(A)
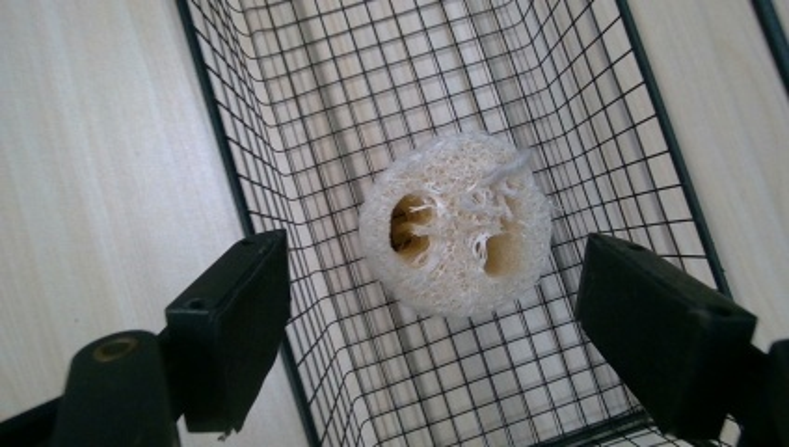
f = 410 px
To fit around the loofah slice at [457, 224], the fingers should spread 60 mm.
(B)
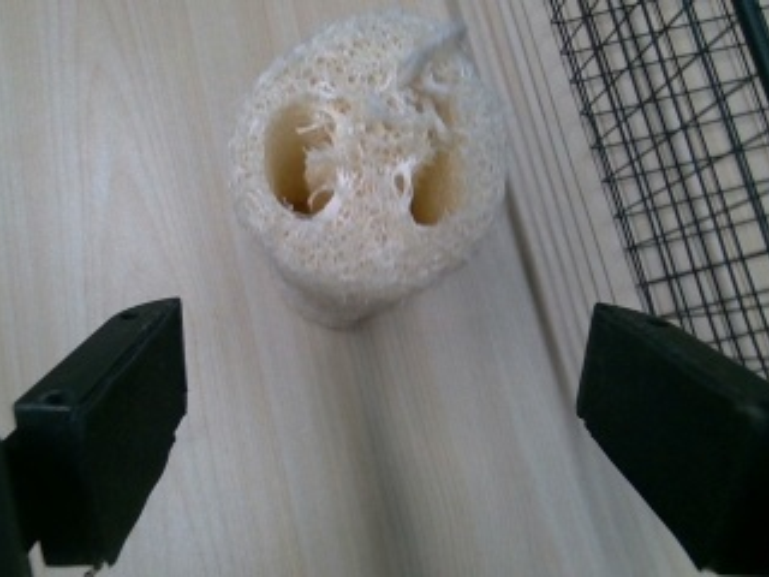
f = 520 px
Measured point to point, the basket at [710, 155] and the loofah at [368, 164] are 154 mm apart.
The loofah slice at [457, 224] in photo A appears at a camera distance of 130 mm.
